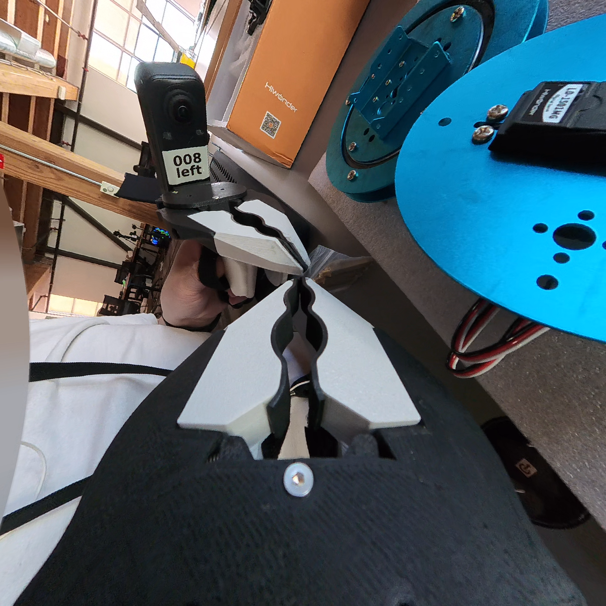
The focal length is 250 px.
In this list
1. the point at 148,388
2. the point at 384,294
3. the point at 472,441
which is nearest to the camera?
the point at 472,441

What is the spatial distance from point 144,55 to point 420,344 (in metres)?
7.45

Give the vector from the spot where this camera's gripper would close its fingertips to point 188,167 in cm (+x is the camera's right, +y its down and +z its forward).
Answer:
(-9.9, -10.6, 7.0)

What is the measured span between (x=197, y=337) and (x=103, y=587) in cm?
25.9

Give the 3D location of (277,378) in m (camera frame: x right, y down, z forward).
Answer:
(-0.008, 0.023, 0.076)

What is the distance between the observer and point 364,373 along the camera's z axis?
0.08 m

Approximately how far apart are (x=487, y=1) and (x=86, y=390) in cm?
33.3

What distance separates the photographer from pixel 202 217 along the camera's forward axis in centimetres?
18.5

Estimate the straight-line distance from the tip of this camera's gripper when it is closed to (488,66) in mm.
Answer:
120

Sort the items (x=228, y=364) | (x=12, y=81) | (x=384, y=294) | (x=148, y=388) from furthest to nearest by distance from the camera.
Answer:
(x=12, y=81)
(x=148, y=388)
(x=384, y=294)
(x=228, y=364)

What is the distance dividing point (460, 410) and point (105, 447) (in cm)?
21.3

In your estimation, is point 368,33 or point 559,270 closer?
point 559,270

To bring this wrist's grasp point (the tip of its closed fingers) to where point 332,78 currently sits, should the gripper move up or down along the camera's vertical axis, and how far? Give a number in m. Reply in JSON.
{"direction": "up", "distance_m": 0.240}

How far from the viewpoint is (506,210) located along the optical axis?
0.244 feet

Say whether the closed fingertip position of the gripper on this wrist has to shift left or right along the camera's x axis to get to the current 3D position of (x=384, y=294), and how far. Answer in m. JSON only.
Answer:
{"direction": "right", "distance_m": 0.054}

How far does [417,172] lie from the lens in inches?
3.58

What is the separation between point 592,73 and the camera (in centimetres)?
8.2

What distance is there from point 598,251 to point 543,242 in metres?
0.01

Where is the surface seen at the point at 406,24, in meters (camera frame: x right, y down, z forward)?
(0.063, -0.170, 0.155)

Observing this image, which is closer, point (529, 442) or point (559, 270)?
point (559, 270)

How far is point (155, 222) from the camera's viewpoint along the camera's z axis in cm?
230.1

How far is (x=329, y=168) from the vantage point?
0.18 meters

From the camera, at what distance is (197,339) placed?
28.0 cm

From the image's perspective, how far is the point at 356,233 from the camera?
0.20 metres

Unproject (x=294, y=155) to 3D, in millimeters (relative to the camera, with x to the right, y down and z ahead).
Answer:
(-11, -182, 314)

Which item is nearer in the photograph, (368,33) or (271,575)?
(271,575)

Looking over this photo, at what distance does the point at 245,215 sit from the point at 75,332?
0.650ft
